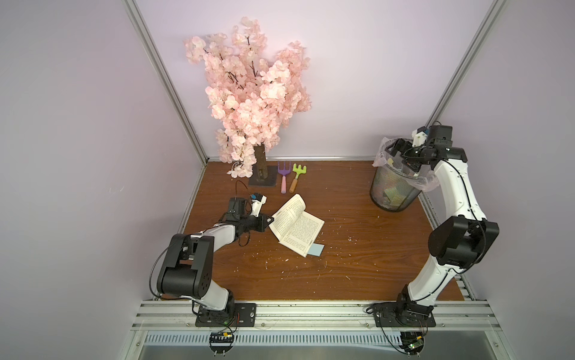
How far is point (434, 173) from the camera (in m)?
0.614
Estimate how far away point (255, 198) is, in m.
0.852
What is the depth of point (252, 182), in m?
1.137
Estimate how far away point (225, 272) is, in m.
0.851
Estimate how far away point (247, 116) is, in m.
0.634
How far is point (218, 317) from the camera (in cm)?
69.0
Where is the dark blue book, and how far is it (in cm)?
(295, 229), 94.9 cm
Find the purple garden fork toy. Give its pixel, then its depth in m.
(284, 172), 1.176 m
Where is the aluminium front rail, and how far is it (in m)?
(298, 316), 0.769 m
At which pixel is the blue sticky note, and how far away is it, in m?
(317, 249), 0.888 m
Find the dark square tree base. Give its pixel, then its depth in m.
(270, 180), 1.146 m
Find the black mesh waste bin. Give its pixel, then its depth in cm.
(391, 190), 94.0 cm
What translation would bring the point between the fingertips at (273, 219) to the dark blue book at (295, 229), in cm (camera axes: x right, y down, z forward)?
9.5, 5.0, 2.0
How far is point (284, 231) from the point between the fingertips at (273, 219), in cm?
6.9
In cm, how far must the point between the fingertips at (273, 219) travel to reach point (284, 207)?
7.0
